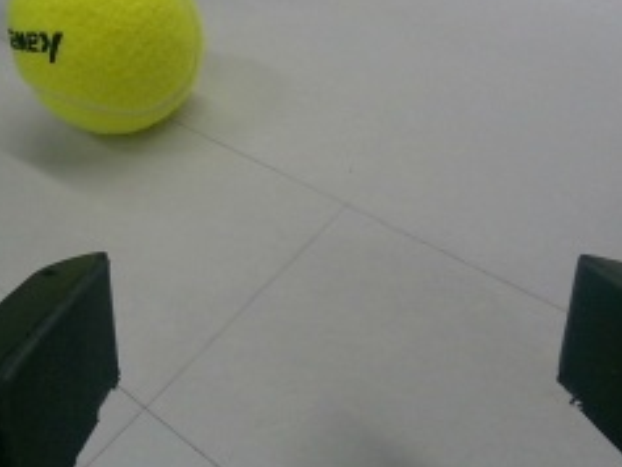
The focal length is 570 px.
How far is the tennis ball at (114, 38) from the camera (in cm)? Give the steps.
True span ≈ 6.2 cm
Edges: (11, 38), (200, 38)
Span in pixels = 200 − 11 = 189 px
Distance from the camera = focal length × true span ÷ span in pixels = 570 × 6.2 ÷ 189 = 18.7 cm
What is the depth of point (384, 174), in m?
0.204
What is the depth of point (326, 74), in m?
0.248
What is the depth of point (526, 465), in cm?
13.5
